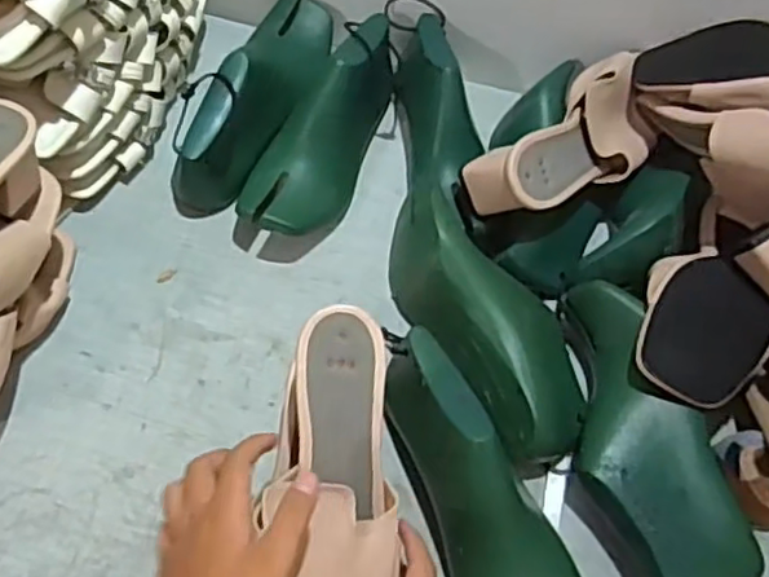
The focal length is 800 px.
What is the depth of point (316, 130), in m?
0.663
